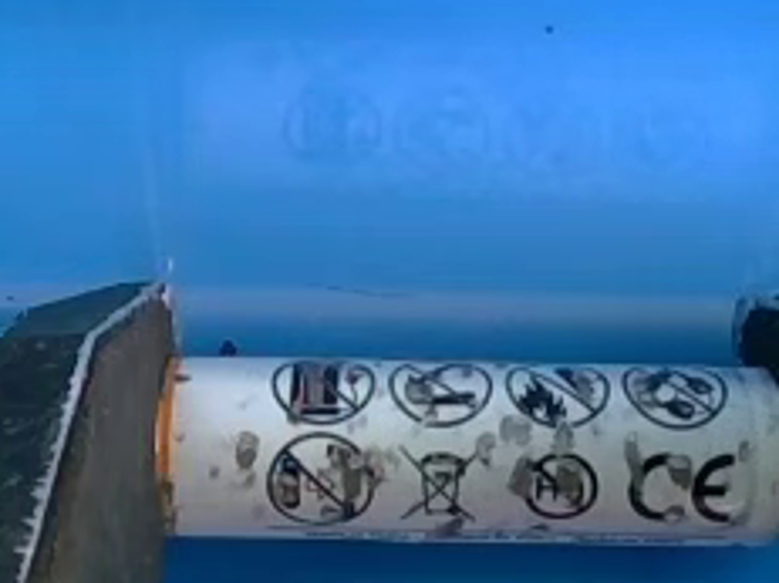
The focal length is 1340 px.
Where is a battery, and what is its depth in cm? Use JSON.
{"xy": [483, 449], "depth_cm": 9.4}
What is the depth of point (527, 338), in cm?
11.2
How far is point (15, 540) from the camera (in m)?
0.06
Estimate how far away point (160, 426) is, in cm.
9.5
